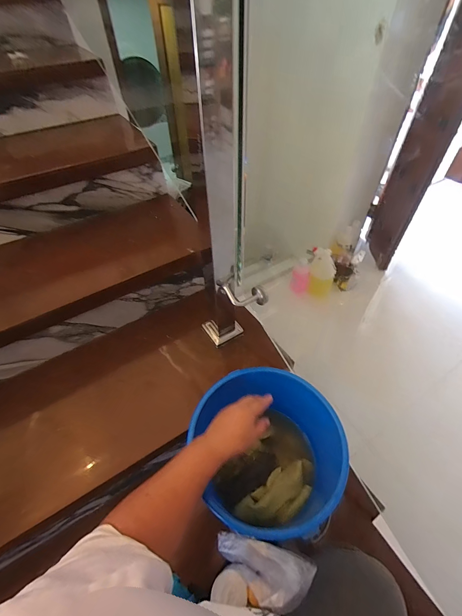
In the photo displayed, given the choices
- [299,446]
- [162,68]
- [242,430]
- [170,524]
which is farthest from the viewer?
[162,68]

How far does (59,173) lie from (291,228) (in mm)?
2125

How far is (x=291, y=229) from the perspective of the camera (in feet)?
8.644

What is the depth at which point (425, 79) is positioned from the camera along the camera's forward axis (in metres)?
1.525

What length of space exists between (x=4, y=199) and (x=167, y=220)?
455 millimetres

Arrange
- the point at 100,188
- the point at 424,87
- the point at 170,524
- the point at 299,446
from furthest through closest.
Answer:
1. the point at 424,87
2. the point at 100,188
3. the point at 299,446
4. the point at 170,524

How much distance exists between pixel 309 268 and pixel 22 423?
151.8 cm

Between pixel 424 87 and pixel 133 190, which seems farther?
pixel 424 87

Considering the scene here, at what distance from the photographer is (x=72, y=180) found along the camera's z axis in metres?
0.868

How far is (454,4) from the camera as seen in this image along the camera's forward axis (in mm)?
1312

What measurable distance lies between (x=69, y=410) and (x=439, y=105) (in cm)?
202.0

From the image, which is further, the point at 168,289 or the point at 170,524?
the point at 168,289

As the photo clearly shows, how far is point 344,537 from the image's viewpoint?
607mm

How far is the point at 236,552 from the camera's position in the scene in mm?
404

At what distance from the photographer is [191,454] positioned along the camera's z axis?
0.406 metres

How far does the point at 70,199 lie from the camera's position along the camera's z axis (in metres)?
0.824

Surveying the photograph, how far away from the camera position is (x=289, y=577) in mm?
369

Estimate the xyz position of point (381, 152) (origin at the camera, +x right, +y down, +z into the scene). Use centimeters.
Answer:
(96.8, -99.9, 184.4)

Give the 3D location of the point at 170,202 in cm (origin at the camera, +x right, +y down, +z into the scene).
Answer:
(-20.6, -36.2, 98.5)

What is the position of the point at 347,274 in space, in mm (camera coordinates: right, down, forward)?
(724, -208, 1791)

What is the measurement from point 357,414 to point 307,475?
72.21 inches

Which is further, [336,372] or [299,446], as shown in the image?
[336,372]

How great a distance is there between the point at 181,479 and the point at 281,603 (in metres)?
0.200
